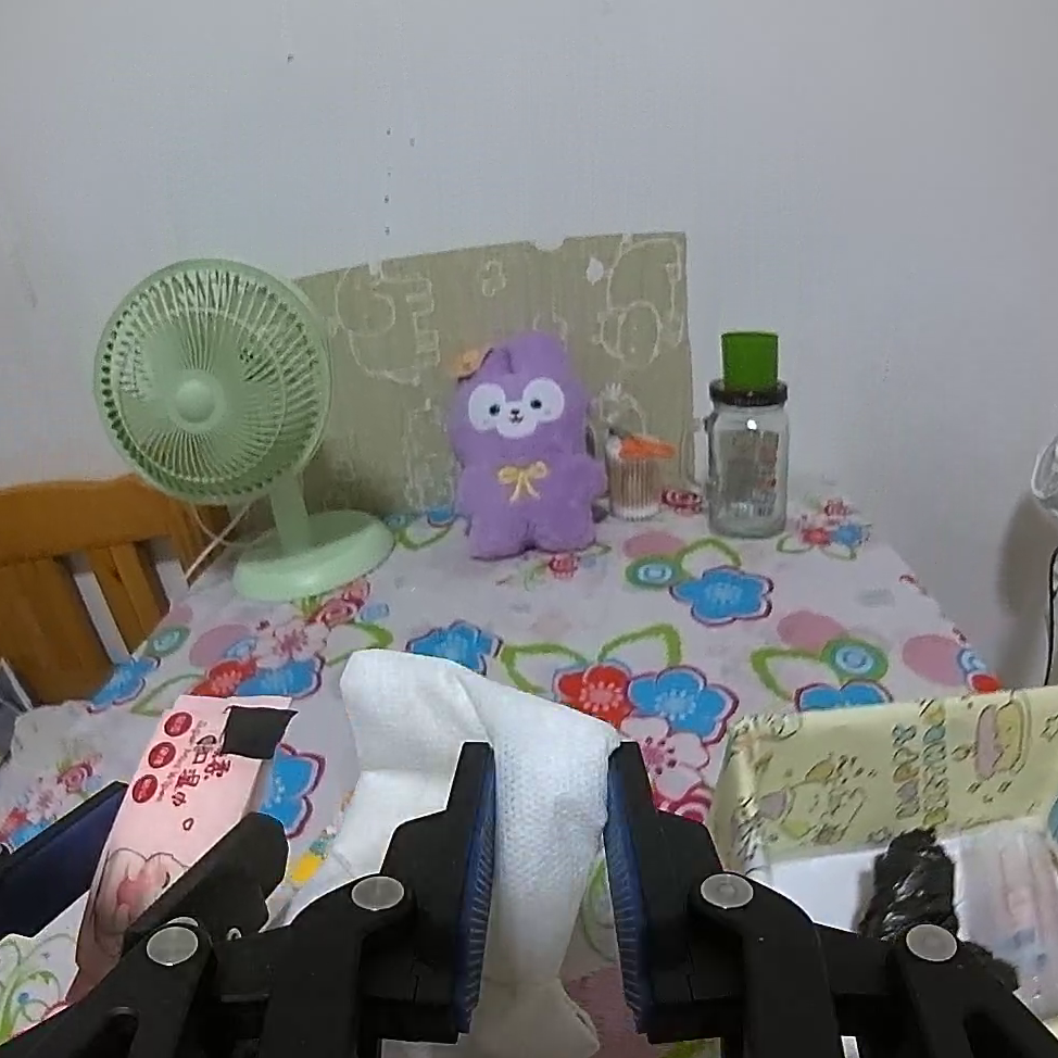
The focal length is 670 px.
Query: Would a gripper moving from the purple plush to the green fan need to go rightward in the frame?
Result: no
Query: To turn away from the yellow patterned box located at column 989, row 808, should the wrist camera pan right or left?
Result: left
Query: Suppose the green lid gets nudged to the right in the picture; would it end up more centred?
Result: no
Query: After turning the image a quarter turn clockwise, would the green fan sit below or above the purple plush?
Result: above
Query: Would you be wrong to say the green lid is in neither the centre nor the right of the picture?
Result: yes
